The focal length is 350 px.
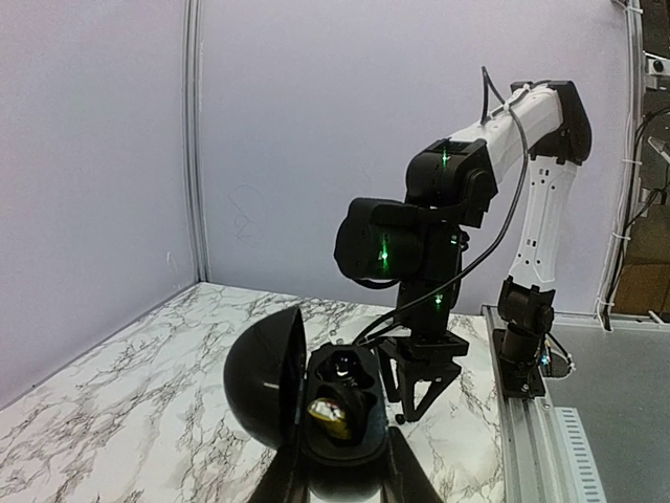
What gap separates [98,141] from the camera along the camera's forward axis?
56.0 centimetres

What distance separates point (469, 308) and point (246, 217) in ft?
1.882

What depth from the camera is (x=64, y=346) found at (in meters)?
0.513

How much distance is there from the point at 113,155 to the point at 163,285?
339 mm

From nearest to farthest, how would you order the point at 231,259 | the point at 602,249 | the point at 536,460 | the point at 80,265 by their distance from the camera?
the point at 536,460, the point at 80,265, the point at 602,249, the point at 231,259

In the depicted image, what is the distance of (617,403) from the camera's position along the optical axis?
40.0cm

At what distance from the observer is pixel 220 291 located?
820mm

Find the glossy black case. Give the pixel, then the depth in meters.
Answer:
[356, 440], 0.077 meters

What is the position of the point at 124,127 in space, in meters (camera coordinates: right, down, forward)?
(-0.460, -0.277, 0.616)

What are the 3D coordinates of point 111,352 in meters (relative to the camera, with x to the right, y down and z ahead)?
(-0.426, 0.174, 0.545)

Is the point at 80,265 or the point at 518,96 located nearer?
the point at 518,96

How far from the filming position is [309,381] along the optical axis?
0.294ft

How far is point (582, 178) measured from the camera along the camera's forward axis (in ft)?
1.953

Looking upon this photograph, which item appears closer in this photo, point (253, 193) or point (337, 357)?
point (337, 357)

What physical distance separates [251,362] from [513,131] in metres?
0.364

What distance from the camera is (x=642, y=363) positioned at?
48.2 cm

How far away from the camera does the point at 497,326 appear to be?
65.9 centimetres

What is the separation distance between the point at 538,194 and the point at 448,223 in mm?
231
